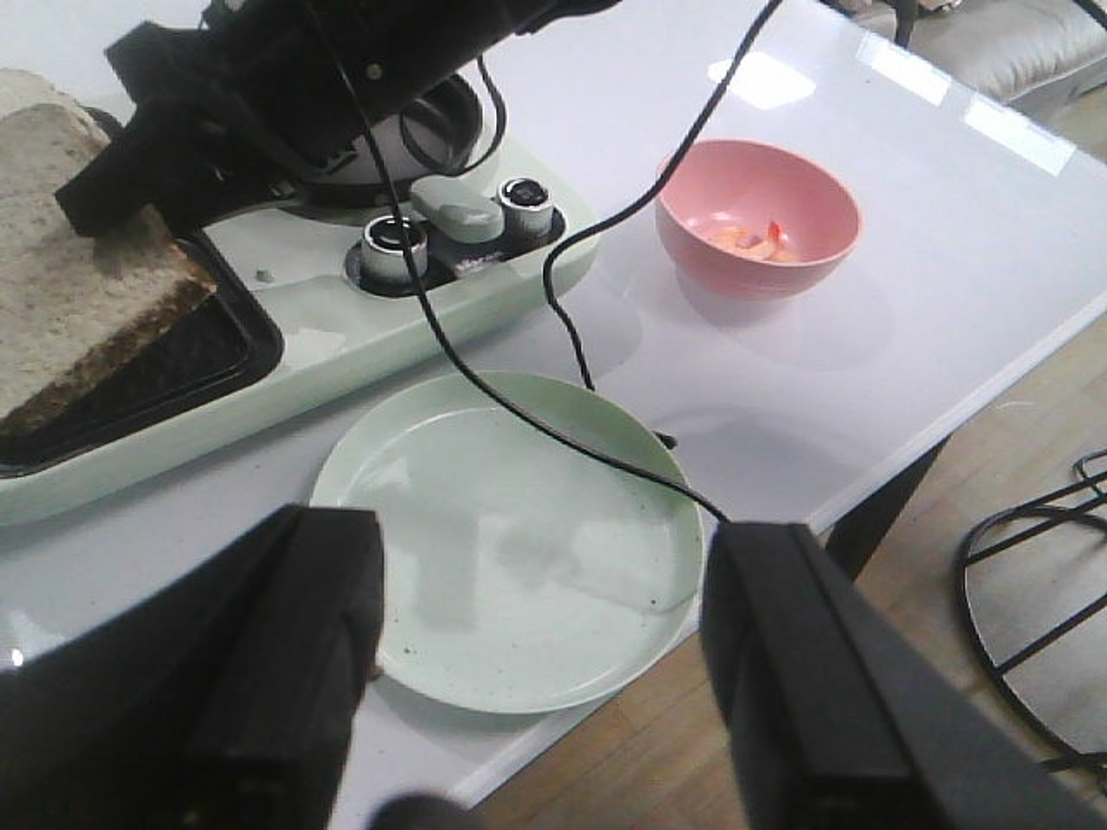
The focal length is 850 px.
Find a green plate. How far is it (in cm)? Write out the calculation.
Position in the image: (519, 554)
Edge pixels: (323, 471), (662, 655)
Apparent span = sqrt((662 - 323)**2 + (655 - 471)**2) = 386 px
True span ~ 17.8 cm
Distance = focal length * true span / apparent span = 850 * 17.8 / 386 = 39.2 cm
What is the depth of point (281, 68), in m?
0.315
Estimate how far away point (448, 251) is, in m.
0.462
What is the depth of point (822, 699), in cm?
7.9
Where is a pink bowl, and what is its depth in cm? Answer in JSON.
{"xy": [761, 199], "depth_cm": 60.0}
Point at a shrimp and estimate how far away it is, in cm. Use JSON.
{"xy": [753, 239], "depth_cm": 58.8}
